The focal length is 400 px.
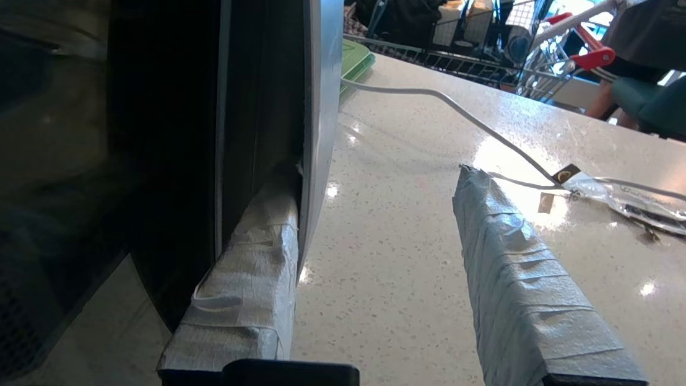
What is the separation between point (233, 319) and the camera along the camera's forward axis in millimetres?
76

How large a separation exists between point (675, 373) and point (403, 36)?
1087mm

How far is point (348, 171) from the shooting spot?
0.435 meters

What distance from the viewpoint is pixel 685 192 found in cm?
57.0

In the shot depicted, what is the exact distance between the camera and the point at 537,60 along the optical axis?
116.9 cm

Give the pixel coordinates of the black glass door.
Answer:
(317, 97)

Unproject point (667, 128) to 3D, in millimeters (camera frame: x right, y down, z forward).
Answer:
(1421, -282, 1730)

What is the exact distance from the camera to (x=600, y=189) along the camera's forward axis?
1.649ft

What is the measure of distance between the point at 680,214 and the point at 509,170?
223 mm

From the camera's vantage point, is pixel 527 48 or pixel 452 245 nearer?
pixel 452 245

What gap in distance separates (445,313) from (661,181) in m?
0.482

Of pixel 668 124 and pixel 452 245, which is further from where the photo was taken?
pixel 668 124

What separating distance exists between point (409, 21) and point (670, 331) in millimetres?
1045

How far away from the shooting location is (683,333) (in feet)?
1.156

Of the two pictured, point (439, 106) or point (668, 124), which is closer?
point (439, 106)

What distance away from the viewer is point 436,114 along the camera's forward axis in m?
0.590

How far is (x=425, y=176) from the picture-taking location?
0.459 metres

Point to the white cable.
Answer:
[485, 128]

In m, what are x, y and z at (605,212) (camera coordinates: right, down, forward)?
(0.322, 0.023, 0.485)
